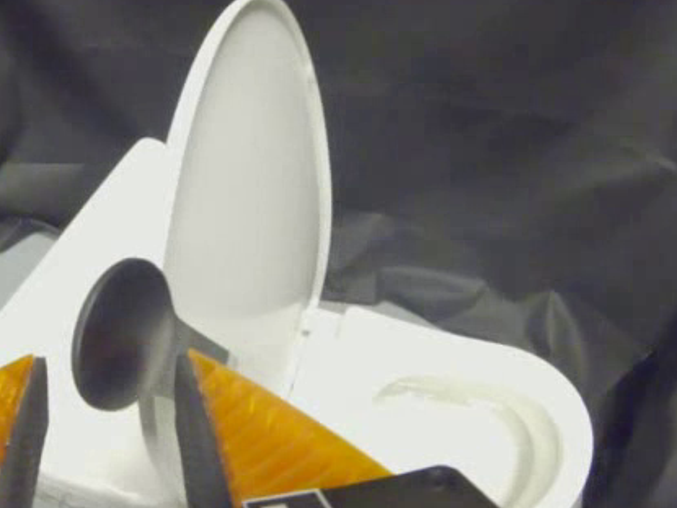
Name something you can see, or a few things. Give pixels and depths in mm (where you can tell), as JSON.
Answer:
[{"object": "white toilet", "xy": [470, 428], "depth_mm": 602}, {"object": "dark round knob", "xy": [126, 334]}]

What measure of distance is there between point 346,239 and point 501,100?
0.483m

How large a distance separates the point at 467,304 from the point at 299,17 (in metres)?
0.815

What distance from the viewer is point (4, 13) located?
782 millimetres

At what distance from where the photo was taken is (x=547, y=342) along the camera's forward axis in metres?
1.163

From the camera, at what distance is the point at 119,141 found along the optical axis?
1004 millimetres

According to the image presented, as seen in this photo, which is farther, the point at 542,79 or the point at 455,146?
the point at 455,146

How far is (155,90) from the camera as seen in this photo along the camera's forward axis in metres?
0.922

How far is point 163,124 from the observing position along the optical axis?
3.226 ft

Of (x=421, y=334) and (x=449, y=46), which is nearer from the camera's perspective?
(x=421, y=334)

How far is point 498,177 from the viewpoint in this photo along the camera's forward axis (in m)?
1.027

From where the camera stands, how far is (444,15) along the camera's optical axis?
781 millimetres

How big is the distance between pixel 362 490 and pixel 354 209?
41.20 inches

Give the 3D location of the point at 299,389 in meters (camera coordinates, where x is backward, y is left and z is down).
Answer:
(-0.544, 0.031, 0.163)

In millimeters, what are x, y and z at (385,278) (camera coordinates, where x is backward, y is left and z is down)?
(-1231, -114, 67)

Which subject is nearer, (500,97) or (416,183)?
(500,97)

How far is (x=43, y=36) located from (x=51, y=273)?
774mm

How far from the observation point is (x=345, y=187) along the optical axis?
108.2 cm
